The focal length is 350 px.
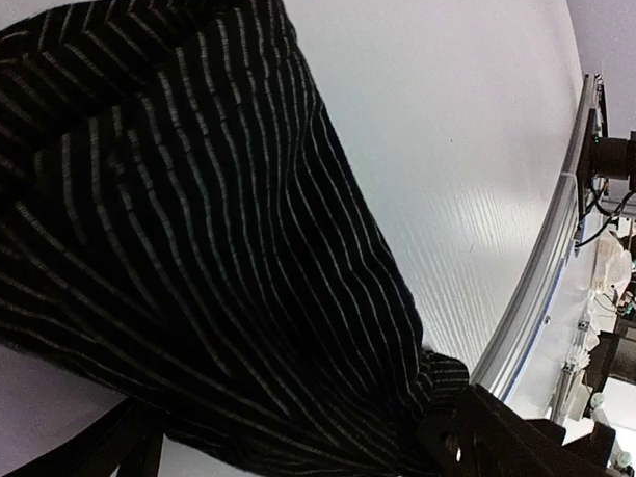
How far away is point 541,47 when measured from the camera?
0.904 feet

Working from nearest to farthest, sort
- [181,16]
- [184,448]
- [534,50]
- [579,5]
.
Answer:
1. [181,16]
2. [184,448]
3. [534,50]
4. [579,5]

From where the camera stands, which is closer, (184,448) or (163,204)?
(163,204)

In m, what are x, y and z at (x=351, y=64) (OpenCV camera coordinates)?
(0.013, -0.066, 0.124)

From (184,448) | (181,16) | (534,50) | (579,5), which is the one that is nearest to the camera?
(181,16)

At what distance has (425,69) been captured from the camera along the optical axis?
15.3cm

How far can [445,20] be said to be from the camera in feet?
0.525

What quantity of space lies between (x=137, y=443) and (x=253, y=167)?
84mm

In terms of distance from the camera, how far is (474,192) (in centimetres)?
20.0

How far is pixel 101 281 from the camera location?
7.4cm

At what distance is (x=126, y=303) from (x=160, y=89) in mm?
54

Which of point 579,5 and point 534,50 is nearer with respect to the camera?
point 534,50

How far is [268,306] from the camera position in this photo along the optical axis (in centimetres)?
11.0

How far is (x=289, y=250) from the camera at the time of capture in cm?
11.3

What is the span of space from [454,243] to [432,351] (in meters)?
0.066

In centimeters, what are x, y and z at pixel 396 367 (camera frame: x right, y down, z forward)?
(3.4, 5.7, 14.6)

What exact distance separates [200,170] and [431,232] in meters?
0.127

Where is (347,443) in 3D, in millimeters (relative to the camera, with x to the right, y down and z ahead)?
(12, 84, 128)

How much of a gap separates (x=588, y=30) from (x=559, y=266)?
1.423ft

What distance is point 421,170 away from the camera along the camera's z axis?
162 millimetres

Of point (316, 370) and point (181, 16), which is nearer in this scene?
point (181, 16)

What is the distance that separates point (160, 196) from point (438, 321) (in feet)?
0.559

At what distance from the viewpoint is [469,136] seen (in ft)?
0.618
